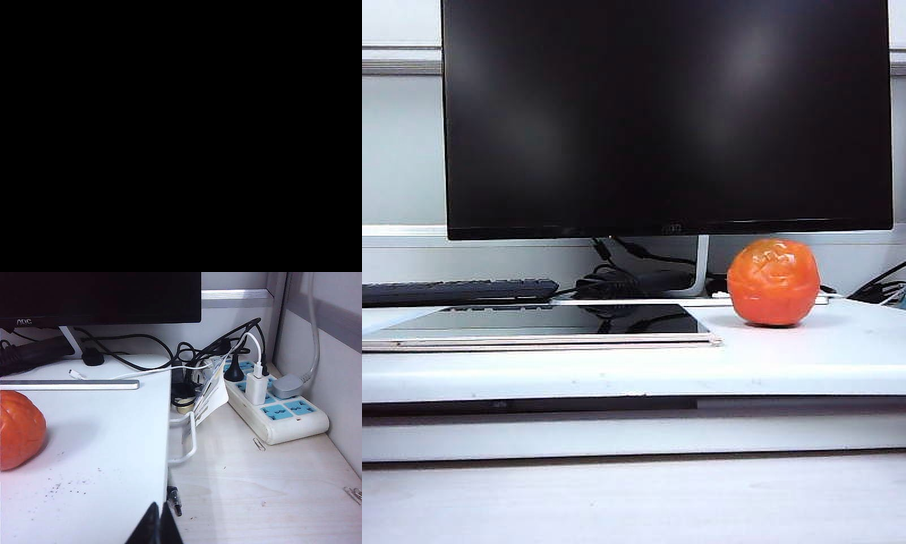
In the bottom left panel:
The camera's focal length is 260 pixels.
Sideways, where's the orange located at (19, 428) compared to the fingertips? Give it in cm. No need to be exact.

14 to the left

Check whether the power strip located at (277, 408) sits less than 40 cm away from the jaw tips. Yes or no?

Yes

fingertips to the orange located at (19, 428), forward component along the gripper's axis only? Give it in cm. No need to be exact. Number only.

12

